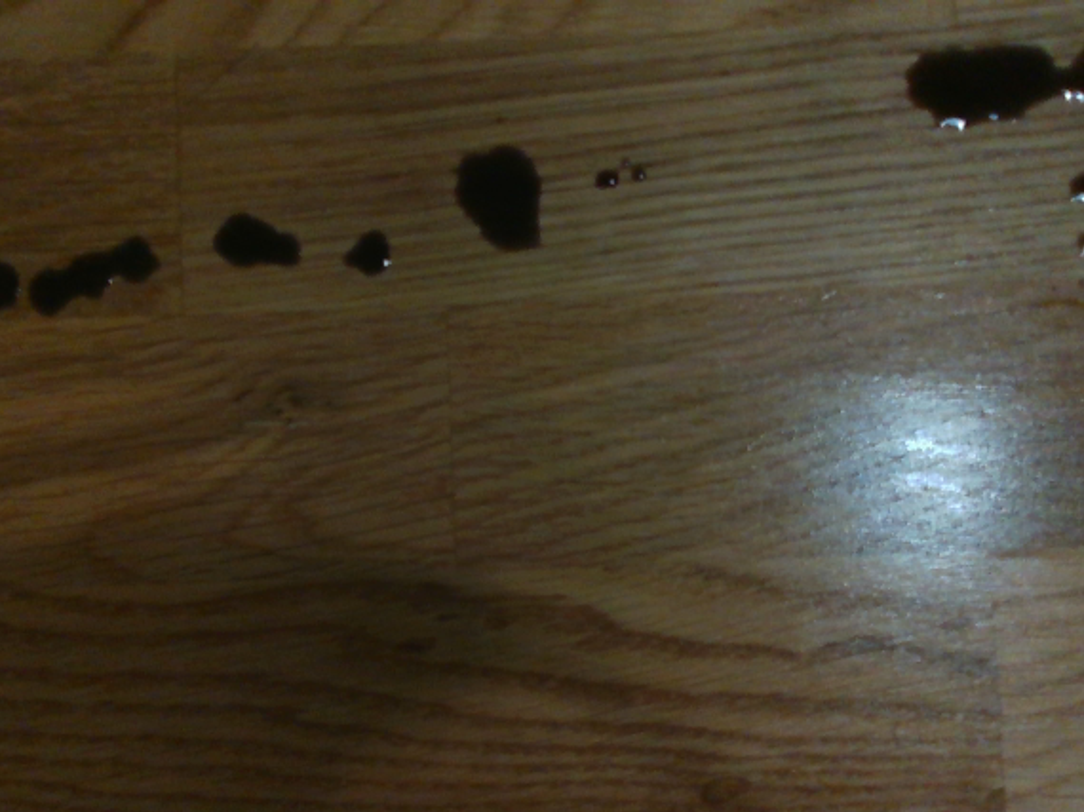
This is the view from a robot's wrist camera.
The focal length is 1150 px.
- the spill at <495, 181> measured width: 1.6 centimeters
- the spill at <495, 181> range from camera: 22.6 centimeters
